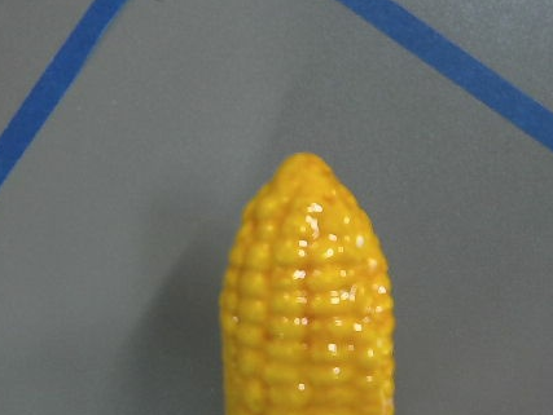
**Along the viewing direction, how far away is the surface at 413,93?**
Approximately 0.199 m

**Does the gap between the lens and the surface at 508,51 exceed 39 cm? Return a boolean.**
False

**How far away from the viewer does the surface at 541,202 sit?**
Approximately 0.201 m

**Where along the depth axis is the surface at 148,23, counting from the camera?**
Approximately 0.198 m

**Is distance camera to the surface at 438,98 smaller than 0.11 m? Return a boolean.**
False

